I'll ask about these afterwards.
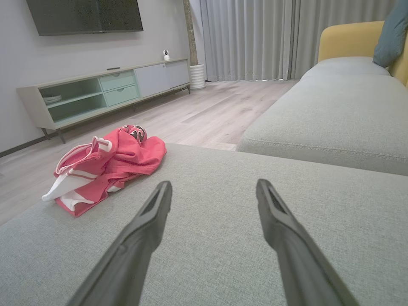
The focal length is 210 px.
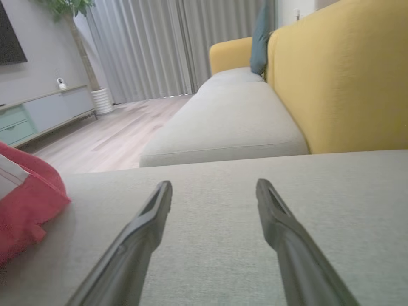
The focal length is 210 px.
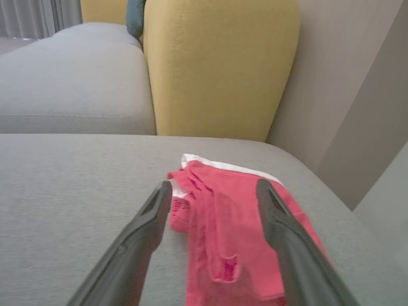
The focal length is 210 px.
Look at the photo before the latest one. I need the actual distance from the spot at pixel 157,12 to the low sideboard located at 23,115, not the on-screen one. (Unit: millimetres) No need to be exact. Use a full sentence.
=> Measured in 3D, the distance from the spot at pixel 157,12 to the low sideboard located at 23,115 is 2492 millimeters.
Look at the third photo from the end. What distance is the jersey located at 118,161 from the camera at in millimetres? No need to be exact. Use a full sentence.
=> Relative to the camera, the jersey located at 118,161 sits at a depth of 404 millimeters.
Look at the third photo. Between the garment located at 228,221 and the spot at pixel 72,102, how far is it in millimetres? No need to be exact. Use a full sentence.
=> Measured in 3D, the distance from the spot at pixel 72,102 to the garment located at 228,221 is 527 millimeters.
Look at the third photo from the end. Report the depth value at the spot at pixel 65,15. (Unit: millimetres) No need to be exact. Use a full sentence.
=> The camera sees the spot at pixel 65,15 at a depth of 2055 millimeters.
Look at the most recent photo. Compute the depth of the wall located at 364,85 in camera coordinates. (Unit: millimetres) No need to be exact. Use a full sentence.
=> The estimated depth of the wall located at 364,85 from the camera is 368 millimeters.
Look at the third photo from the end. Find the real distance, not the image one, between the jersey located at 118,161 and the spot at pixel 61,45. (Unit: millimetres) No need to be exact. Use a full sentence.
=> The 3D distance between the jersey located at 118,161 and the spot at pixel 61,45 comes to 2370 millimeters.
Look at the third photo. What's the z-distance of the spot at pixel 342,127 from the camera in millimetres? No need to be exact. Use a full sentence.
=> From the look of it, the spot at pixel 342,127 is 410 millimeters from the camera.
